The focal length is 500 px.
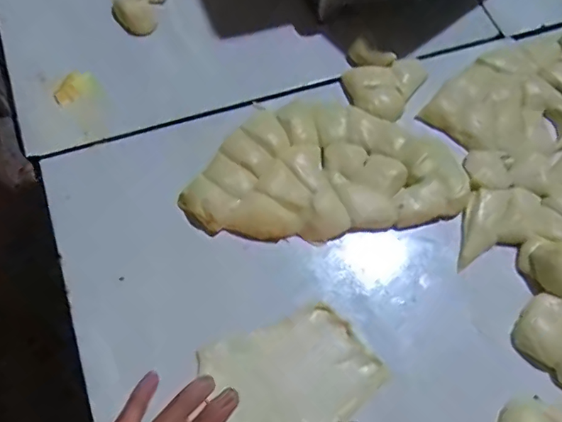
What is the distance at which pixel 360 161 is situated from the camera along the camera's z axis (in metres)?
0.44

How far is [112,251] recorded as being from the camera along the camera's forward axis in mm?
405

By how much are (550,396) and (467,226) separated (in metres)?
0.15

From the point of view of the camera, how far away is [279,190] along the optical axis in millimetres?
424

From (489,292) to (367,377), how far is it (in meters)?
0.13

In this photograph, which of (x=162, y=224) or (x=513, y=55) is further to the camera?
(x=513, y=55)

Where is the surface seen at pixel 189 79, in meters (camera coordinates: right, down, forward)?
(-0.099, -0.142, 0.536)

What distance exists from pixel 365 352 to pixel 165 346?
0.526 feet

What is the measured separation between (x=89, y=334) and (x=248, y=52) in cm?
32.1

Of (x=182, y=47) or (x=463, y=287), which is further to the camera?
(x=182, y=47)

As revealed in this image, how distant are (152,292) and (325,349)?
0.15 meters

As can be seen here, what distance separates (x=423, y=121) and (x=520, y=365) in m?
0.23

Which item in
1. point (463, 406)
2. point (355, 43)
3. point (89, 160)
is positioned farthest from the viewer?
point (355, 43)

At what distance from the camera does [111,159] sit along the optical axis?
0.44 meters

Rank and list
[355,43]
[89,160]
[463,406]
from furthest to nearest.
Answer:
[355,43] > [89,160] > [463,406]

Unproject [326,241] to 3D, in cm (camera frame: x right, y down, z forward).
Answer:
(3.9, 2.6, 42.2)

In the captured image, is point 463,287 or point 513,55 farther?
point 513,55

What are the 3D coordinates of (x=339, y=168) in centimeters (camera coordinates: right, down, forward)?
(5.2, -3.7, 43.9)

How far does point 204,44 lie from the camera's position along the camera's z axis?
0.53 m

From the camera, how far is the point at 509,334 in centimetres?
40.3

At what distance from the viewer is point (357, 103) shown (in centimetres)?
46.8

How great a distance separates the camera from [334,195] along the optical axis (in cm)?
42.8

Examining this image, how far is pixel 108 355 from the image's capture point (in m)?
0.39
